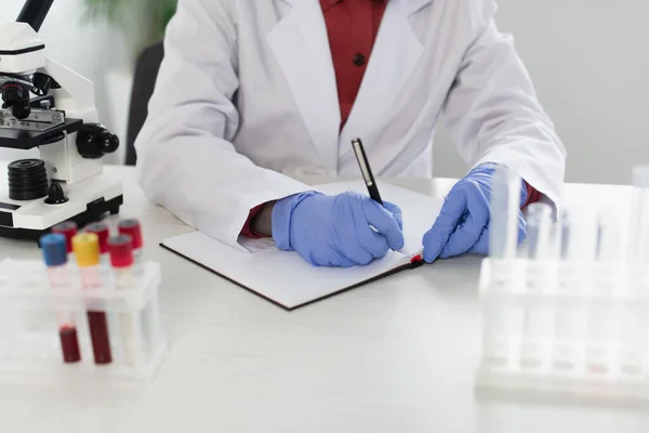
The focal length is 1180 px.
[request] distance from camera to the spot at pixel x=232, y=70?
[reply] ~146.6 centimeters
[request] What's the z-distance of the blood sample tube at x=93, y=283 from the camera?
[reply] ~95.7 centimeters
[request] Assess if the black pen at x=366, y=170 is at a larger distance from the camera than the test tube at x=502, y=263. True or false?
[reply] true
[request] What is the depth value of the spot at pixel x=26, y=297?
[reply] ~96.2 centimeters
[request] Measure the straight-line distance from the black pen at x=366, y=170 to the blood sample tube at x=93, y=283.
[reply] ~34.1 centimeters
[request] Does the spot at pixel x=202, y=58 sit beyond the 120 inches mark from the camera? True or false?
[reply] false
